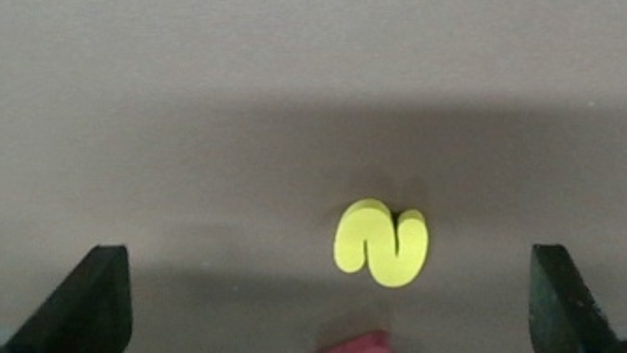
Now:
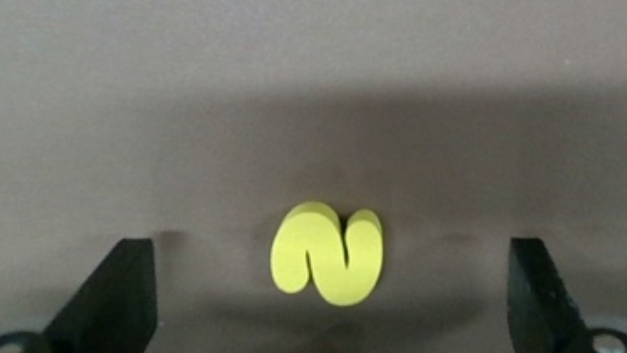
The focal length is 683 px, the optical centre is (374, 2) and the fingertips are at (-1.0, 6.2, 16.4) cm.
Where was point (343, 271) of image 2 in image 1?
[394, 258]
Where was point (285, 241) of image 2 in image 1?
[347, 230]
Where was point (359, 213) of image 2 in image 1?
[408, 212]
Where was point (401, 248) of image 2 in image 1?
[440, 243]
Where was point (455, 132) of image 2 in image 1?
[493, 151]
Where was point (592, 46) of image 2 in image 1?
[613, 91]
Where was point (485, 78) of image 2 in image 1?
[522, 108]
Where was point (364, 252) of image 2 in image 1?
[412, 244]
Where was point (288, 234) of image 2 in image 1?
[350, 224]
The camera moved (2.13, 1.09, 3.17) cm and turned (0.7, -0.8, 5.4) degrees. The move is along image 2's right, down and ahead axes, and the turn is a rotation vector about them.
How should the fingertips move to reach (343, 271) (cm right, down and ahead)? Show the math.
Match in image 1: (394, 258)
Lens distortion: small
Without the rotation = (394, 258) rotated by (-0.7, 0.8, -5.4) degrees = (428, 264)
Parallax in x = 428 − 343 = 85 px
Pixels from centre = 428 − 374 = 54 px
Depth = (focal length × move right − pixels from centre × move ahead) / parallax = (683 × 2.13 − 54 × 3.17) / 85 = (1454.79 − 171.18) / 85 = 1283.61 / 85 = 15.1 cm
Right of the camera = (x − centre x) × depth / focal length = (343 − 374) × 15.1 / 683 = -0.7 cm
Down from the camera = (y − centre y) × depth / focal length = (271 − 2) × 15.1 / 683 = 5.9 cm
Offset = (right, down, depth) − fingertips = (-0.7, 5.9, 15.1) − (-1.0, 6.2, 16.4) = (0.3, -0.3, -1.3) cm
Between the fingers? yes
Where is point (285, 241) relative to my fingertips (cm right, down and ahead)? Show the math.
Match in image 1: (347, 230)
Lens distortion: small
Without the rotation = (347, 230) rotated by (-0.7, 0.8, -5.4) degrees = (378, 240)
Parallax in x = 378 − 285 = 93 px
Pixels from centre = 378 − 374 = 4 px
Depth = (focal length × move right − pixels from centre × move ahead) / parallax = (683 × 2.13 − 4 × 3.17) / 93 = (1454.79 − 12.68) / 93 = 1442.11 / 93 = 15.5 cm
Right of the camera = (x − centre x) × depth / focal length = (285 − 374) × 15.5 / 683 = -2.0 cm
Down from the camera = (y − centre y) × depth / focal length = (241 − 2) × 15.5 / 683 = 5.4 cm
Offset = (right, down, depth) − fingertips = (-2.0, 5.4, 15.5) − (-1.0, 6.2, 16.4) = (-1.0, -0.8, -0.9) cm
Between the fingers? yes
